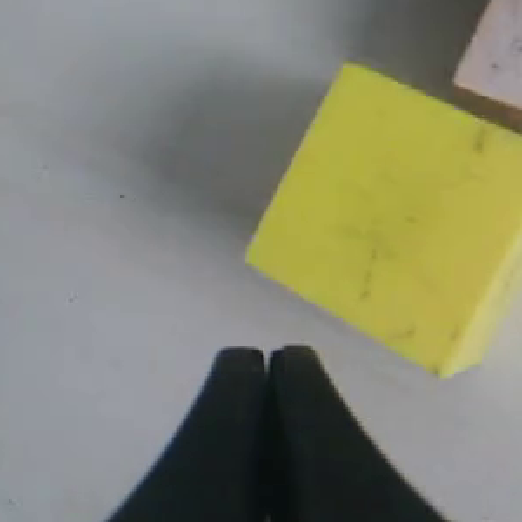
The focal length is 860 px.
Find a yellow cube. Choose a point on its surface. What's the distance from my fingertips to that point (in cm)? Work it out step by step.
Where the fingertips would meet: at (266, 414), depth ≈ 12.0 cm
Yellow cube: at (411, 214), depth ≈ 21.2 cm
Forward = object depth − fingertip depth = 21.2 − 12.0 = 9.2 cm
Right of the fingertips ≈ 3.7 cm
Down from the fingertips ≈ -2.4 cm
Straight-line distance = √(forward² + right² + down²) = √(9.2² + 3.7² + (-2.4)²) = 10.2 cm
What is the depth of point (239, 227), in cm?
29.7
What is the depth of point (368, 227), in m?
0.216
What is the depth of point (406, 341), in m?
0.209
